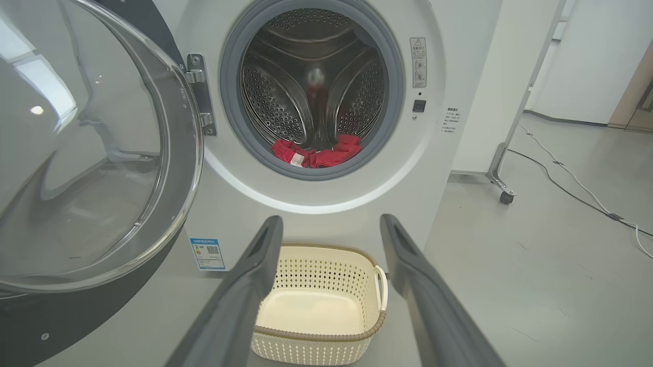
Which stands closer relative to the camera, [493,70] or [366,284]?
[366,284]

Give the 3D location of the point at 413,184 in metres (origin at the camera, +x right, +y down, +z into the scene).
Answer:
(0.183, -0.024, 0.529)

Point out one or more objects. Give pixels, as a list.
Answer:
- drum (275, 102)

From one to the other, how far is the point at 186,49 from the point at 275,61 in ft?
1.104

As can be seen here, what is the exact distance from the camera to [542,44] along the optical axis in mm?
912

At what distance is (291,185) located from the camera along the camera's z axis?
536mm

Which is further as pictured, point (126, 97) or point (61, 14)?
point (126, 97)

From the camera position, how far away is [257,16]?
37.5 centimetres

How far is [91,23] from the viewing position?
23.1 centimetres

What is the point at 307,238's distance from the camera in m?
0.610

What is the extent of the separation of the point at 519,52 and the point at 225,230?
4.025ft

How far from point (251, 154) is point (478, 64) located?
0.440 meters

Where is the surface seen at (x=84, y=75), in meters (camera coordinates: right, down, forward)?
(-0.251, -0.125, 0.243)

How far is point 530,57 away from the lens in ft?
3.093

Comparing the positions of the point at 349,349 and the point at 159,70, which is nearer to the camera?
the point at 159,70

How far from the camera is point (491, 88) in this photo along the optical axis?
1.014 m

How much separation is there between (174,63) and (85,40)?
8.1 cm

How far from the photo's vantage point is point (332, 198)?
545mm
